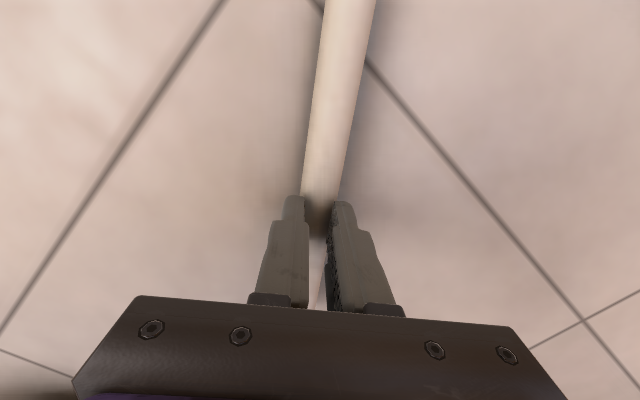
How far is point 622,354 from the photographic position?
0.850 ft

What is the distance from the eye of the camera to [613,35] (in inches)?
5.42

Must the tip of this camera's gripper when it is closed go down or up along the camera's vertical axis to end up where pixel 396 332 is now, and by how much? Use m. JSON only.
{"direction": "down", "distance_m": 0.020}

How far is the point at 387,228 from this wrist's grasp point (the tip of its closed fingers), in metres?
0.059

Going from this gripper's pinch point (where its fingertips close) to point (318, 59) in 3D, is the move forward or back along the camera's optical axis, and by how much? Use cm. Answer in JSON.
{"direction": "back", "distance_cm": 2.8}

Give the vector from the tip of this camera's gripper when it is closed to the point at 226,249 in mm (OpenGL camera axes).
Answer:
(-64, -24, -34)

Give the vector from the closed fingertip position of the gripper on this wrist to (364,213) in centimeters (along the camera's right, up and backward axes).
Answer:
(3.2, 0.2, -2.6)

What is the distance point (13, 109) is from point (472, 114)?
0.829 feet

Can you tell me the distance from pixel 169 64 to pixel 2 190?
0.136m

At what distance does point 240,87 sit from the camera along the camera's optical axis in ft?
0.466

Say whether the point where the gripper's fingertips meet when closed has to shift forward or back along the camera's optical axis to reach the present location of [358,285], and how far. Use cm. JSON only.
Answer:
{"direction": "back", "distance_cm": 6.3}

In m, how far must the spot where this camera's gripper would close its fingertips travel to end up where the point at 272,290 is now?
0.075

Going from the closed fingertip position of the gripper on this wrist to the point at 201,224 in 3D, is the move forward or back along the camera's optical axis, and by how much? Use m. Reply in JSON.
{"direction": "forward", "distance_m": 0.025}

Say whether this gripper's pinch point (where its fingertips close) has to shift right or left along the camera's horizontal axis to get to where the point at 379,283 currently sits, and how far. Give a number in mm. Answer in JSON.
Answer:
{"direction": "right", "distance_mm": 23}

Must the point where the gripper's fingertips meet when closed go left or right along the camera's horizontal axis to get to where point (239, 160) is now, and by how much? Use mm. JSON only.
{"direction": "left", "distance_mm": 46}

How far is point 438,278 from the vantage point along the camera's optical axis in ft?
0.679

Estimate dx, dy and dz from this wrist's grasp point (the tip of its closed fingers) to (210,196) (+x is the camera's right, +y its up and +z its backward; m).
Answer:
(-0.067, 0.013, -0.016)

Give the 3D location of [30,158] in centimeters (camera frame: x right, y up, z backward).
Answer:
(-16.9, 2.4, -15.4)

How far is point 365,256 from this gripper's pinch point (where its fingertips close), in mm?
54

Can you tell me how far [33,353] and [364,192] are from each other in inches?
12.27
